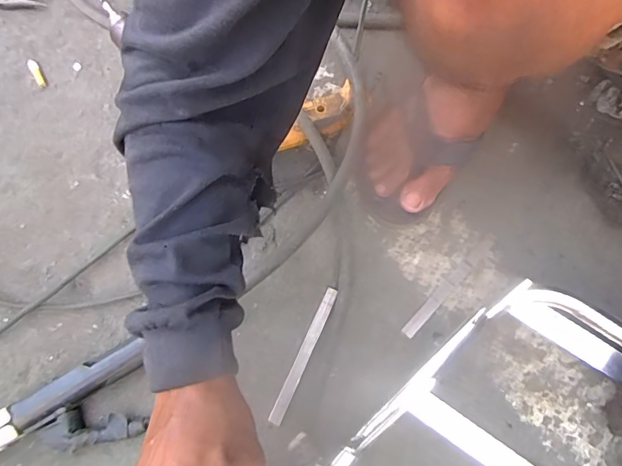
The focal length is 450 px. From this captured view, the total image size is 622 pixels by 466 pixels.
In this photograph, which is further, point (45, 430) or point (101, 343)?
point (101, 343)

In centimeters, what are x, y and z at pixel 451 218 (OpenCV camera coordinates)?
(15.7, -1.6, 48.6)

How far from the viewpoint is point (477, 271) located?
46.5 centimetres

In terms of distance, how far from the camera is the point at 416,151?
46.8cm

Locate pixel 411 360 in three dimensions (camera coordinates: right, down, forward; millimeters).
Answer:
(102, 128, 441)

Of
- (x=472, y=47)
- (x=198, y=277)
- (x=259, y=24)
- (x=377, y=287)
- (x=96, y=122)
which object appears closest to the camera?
(x=472, y=47)

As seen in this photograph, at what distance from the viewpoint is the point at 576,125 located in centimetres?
55.8

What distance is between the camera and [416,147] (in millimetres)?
469

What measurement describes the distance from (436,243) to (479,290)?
0.068m

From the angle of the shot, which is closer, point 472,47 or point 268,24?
point 472,47

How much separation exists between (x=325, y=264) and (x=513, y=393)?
0.751 feet

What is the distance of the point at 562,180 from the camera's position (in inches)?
19.61

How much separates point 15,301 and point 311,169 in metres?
0.344

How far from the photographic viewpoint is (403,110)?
1.559 ft

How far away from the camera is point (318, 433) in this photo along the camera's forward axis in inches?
16.43

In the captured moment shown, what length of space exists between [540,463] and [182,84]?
0.442 m

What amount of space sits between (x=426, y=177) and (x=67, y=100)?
1.452ft

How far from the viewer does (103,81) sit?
58.0 cm

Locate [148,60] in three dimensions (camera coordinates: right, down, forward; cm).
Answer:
(-10.0, -10.7, 29.3)

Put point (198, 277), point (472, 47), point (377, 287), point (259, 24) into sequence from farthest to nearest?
1. point (377, 287)
2. point (198, 277)
3. point (259, 24)
4. point (472, 47)

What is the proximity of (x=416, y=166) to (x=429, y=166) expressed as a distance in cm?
1.3

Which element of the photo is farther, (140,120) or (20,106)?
(20,106)

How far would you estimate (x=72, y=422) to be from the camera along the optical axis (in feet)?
1.461
